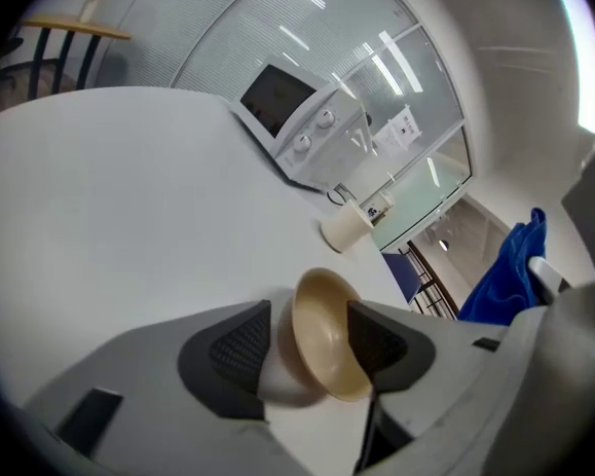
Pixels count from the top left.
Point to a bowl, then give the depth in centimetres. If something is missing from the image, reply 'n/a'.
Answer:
(325,348), 12.2 cm
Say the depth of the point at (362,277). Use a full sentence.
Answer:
The depth of the point at (362,277) is 34.1 cm.
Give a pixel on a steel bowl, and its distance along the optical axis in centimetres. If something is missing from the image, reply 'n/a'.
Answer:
n/a
